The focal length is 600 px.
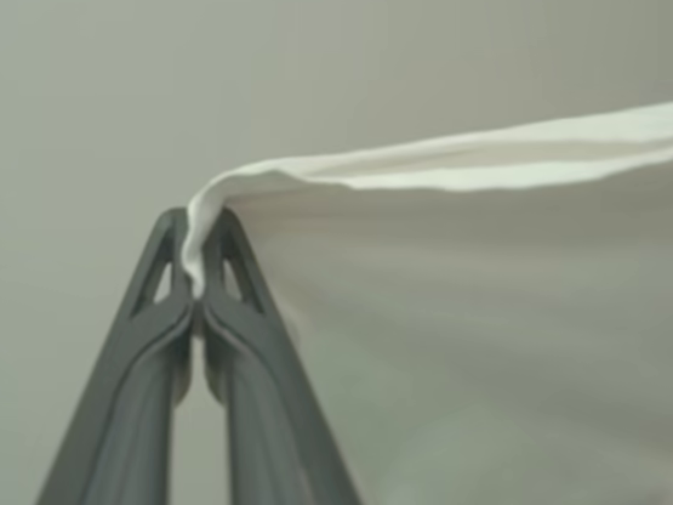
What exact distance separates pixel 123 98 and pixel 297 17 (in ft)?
0.392

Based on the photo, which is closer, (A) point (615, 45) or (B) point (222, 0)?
(B) point (222, 0)

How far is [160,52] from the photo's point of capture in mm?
341

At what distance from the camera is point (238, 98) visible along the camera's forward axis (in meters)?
0.361

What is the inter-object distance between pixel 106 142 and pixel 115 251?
2.76 inches

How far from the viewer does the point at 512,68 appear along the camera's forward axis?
41.0cm

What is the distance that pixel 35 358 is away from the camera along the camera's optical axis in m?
0.356

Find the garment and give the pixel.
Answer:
(549, 329)

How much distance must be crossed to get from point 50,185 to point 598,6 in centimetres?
36.9

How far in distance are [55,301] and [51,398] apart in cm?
6.5

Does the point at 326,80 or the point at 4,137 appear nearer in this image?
the point at 4,137

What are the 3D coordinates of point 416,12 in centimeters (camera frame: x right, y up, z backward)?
(5.0, 15.1, -38.2)

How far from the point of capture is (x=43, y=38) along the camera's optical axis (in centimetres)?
31.8

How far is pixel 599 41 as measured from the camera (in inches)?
16.65

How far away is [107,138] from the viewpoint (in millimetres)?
343

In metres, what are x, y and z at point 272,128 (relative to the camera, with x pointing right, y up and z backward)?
(-0.039, 0.078, -0.372)

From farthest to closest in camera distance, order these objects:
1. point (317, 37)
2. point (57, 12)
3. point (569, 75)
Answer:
point (569, 75) → point (317, 37) → point (57, 12)

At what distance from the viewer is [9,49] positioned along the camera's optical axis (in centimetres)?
31.3
